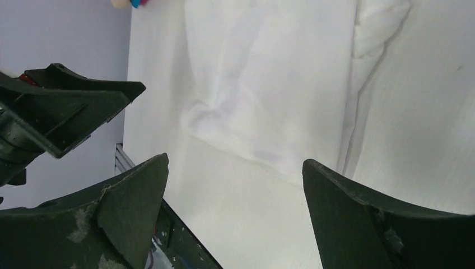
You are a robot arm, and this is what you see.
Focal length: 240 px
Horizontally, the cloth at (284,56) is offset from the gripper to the right.
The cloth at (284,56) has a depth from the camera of 9.2 inches.
